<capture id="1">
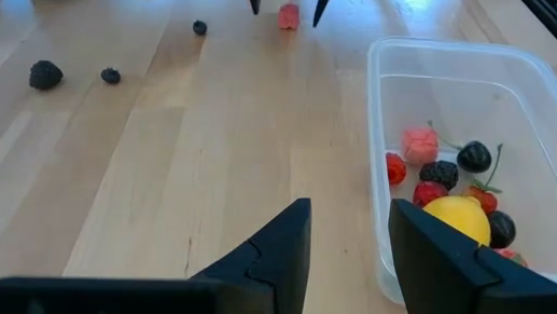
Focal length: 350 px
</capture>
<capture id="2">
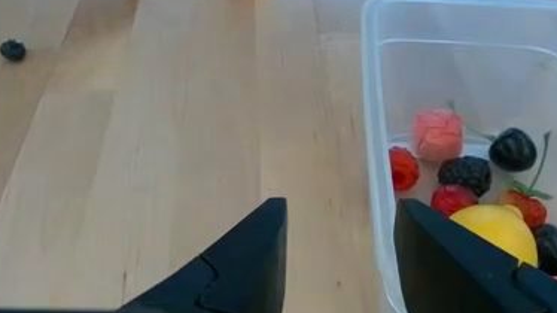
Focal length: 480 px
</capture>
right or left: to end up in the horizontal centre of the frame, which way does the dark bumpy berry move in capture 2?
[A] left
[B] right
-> [A] left
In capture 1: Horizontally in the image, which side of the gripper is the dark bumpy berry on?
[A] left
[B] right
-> [B] right
